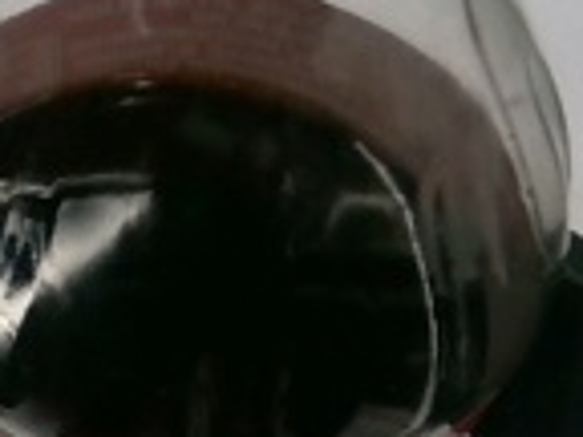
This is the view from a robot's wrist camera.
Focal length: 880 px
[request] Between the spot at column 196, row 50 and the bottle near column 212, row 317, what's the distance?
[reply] 0.8 in.
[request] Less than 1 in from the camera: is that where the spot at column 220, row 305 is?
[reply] No.
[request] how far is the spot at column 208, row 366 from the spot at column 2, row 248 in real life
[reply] 0.8 in.
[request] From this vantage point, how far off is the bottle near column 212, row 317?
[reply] 2.7 in.
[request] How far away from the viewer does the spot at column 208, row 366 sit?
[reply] 2.7 in.
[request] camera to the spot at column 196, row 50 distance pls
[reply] 2.8 in.
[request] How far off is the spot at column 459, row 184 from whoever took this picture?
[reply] 3.1 in.
